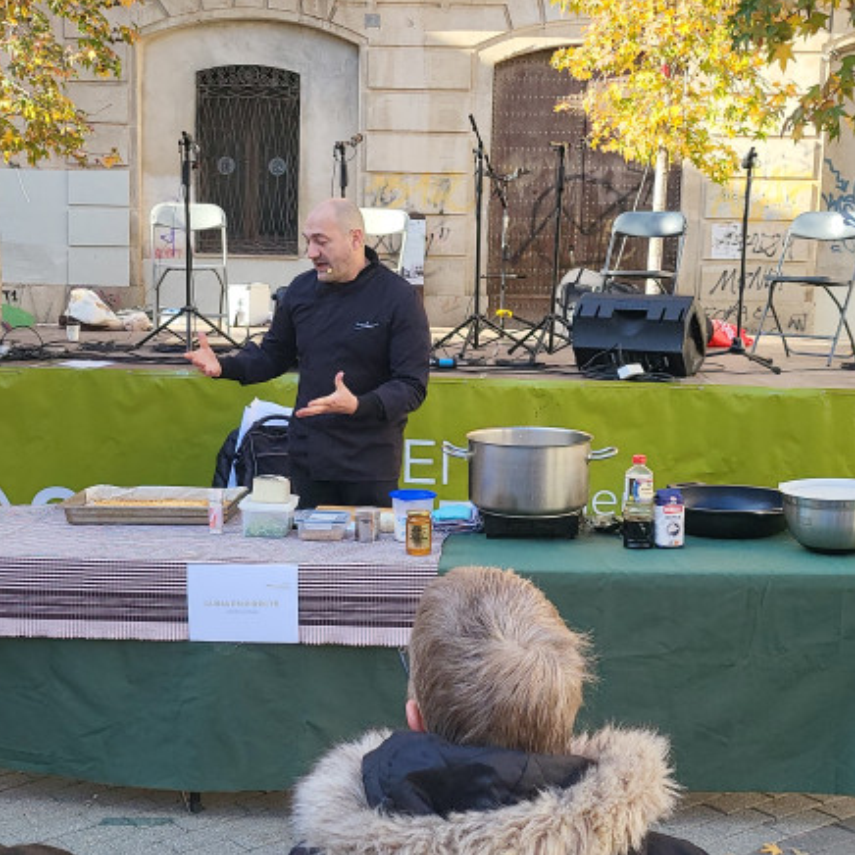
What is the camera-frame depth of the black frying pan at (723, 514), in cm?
437.5
